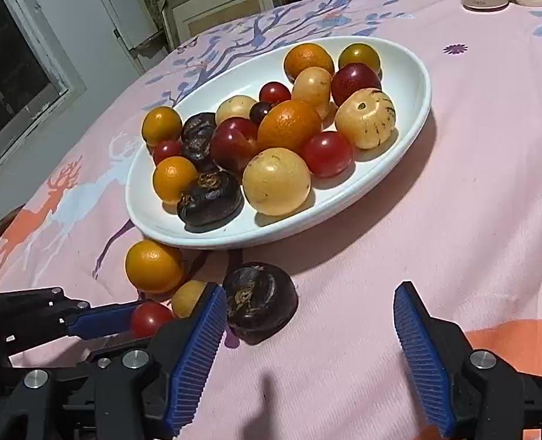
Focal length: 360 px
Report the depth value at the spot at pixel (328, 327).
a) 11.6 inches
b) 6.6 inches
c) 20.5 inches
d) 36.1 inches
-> b
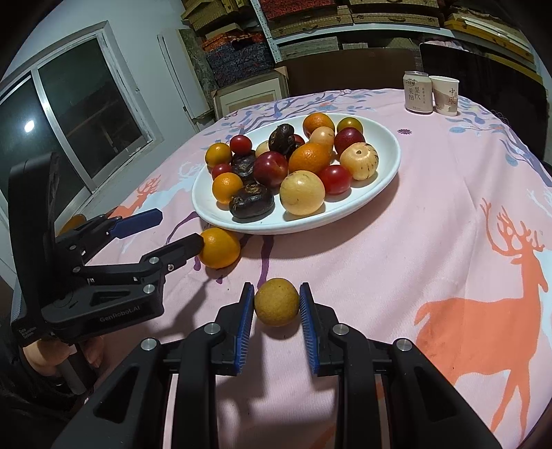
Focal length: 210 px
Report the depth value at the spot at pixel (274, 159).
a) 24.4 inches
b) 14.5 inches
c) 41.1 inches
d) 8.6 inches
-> d
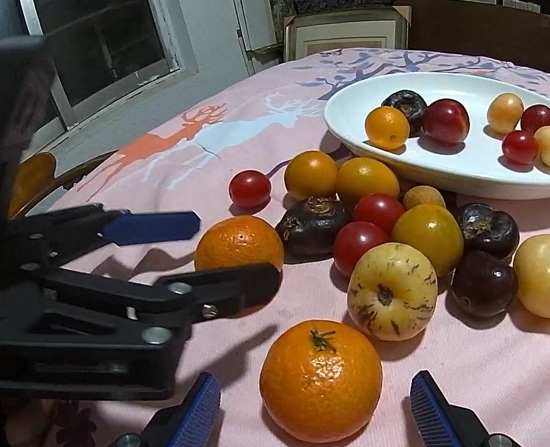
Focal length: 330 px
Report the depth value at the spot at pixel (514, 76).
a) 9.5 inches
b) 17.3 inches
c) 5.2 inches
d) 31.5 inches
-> b
